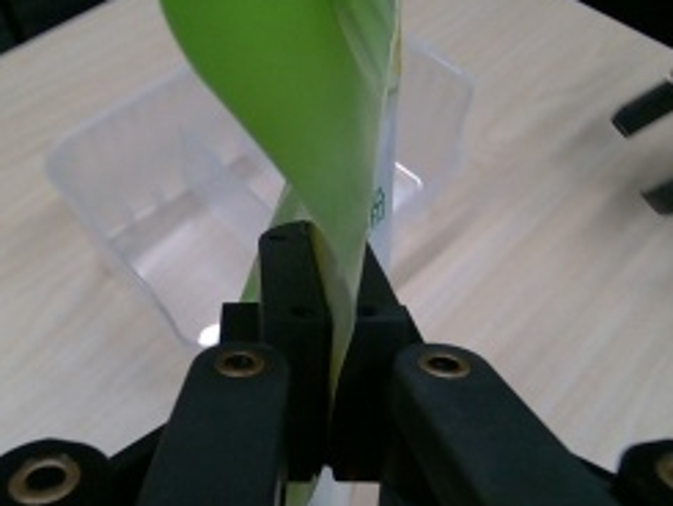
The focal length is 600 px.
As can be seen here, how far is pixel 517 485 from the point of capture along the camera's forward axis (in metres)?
0.059

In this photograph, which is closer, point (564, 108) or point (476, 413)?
point (476, 413)

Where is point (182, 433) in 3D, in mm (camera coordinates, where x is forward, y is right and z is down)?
(62, -17, 19)

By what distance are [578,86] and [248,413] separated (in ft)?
1.727

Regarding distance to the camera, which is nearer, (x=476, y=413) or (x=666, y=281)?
(x=476, y=413)

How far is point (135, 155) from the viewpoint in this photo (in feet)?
1.203

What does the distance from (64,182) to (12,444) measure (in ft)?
0.492

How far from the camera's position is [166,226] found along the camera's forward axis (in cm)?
40.0

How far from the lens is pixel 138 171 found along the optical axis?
37.6 centimetres

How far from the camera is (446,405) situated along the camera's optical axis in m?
0.071

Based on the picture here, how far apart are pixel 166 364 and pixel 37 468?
303 millimetres

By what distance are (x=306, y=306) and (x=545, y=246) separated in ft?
1.209

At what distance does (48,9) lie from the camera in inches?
59.39

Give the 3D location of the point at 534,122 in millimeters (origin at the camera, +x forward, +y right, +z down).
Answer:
(496, 154, -103)

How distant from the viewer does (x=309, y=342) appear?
85 mm

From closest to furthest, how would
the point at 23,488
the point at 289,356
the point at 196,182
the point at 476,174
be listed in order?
1. the point at 23,488
2. the point at 289,356
3. the point at 196,182
4. the point at 476,174

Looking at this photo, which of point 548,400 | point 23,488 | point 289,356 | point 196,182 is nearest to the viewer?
point 23,488

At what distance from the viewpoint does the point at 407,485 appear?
0.261 ft

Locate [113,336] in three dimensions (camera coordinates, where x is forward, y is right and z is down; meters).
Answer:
(0.354, -0.138, 0.052)

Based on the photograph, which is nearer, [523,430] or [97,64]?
[523,430]

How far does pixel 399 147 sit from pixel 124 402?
25.9 cm

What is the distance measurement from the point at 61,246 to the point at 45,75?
0.584ft

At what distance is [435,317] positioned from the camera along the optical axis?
1.267ft
